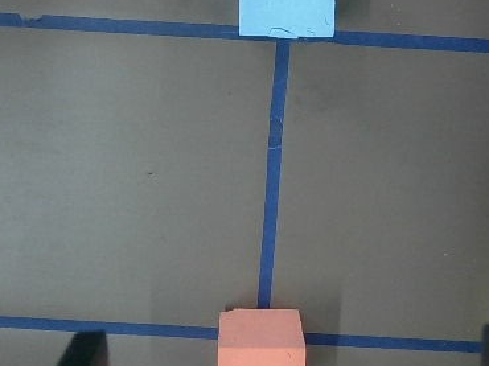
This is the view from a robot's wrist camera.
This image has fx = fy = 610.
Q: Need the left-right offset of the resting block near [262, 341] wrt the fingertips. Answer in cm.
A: 0.1 cm left
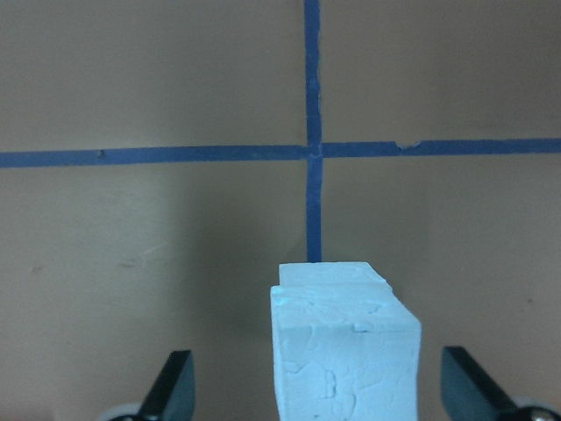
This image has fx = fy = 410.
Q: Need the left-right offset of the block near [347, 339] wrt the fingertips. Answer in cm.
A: 1.5 cm right
